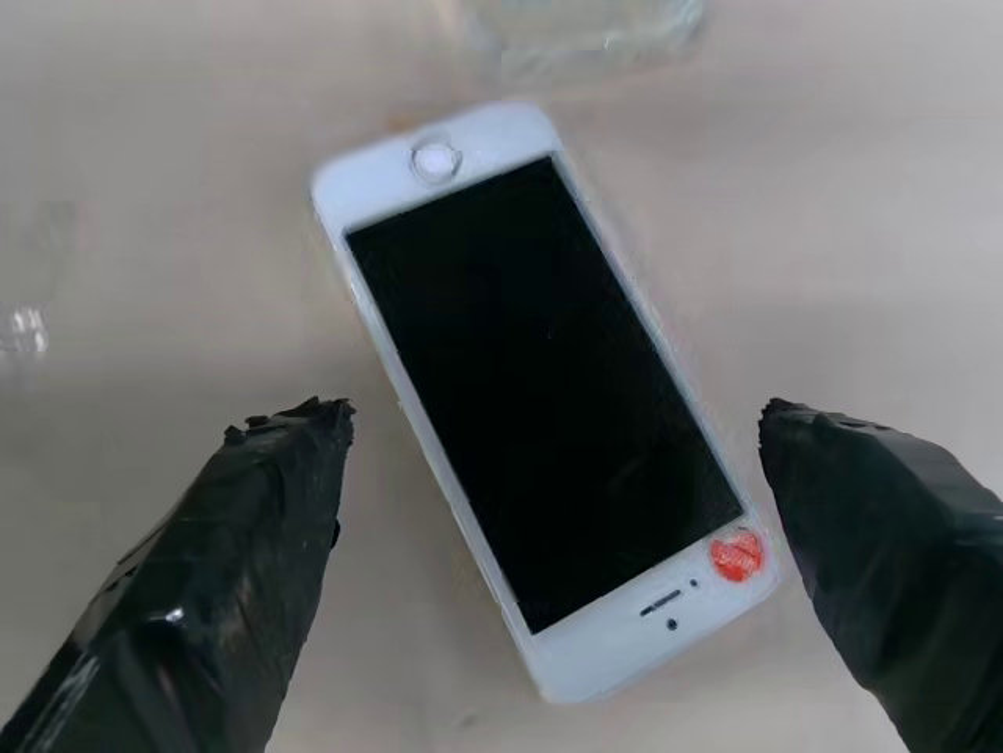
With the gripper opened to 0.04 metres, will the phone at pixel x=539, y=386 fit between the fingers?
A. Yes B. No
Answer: B.
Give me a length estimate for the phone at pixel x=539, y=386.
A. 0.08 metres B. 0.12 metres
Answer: B.
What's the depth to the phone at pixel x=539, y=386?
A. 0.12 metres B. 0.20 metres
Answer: A.
